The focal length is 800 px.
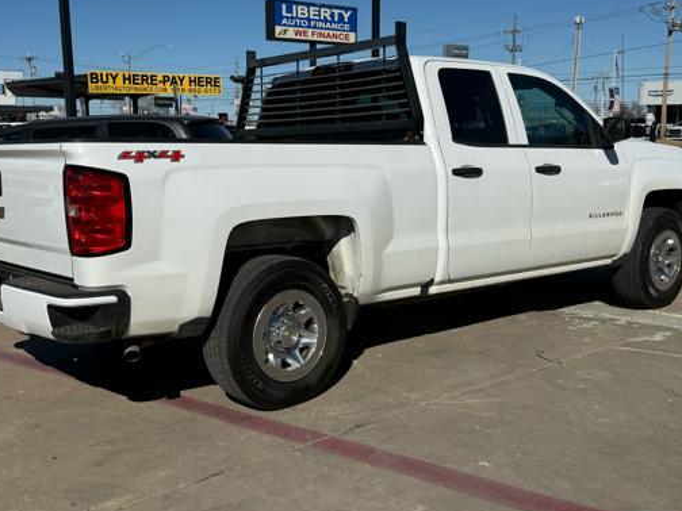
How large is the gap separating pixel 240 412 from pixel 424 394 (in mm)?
1133

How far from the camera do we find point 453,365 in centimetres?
544

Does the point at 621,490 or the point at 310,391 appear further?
the point at 310,391

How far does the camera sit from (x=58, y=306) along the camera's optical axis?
373cm

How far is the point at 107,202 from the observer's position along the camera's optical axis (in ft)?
12.1

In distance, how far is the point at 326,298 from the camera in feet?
15.3

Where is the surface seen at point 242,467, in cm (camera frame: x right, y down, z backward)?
(-47, 101, -375)

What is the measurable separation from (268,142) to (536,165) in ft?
7.40

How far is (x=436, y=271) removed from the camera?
17.3 ft

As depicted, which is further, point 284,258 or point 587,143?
point 587,143

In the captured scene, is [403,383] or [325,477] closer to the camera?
[325,477]

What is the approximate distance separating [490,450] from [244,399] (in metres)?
1.37

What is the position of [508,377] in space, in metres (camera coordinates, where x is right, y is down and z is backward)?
(1.08, 0.79, -5.16)

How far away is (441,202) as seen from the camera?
516 centimetres

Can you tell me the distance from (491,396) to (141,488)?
2212 mm

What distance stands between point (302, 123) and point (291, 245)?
5.92 ft

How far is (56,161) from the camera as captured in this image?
379cm

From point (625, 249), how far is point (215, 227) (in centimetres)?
401

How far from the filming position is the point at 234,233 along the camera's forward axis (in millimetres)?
4376

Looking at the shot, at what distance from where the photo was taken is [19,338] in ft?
20.5

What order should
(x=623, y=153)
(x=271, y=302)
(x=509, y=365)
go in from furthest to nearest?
(x=623, y=153) → (x=509, y=365) → (x=271, y=302)

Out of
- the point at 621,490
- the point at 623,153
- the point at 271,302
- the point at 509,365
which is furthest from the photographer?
the point at 623,153

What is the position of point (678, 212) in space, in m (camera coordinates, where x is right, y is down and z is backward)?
(3.02, -0.38, -7.28)
